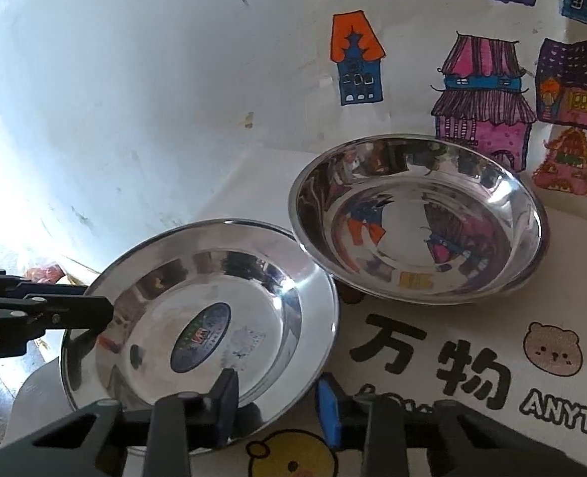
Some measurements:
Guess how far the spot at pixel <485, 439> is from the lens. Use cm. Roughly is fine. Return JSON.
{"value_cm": 7}
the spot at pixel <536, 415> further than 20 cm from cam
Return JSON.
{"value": false}
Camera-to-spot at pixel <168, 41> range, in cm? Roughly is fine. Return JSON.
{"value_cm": 34}
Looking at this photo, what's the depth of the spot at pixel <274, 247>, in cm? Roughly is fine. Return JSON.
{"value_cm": 20}
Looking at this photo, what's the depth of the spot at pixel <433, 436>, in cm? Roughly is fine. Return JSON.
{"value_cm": 7}
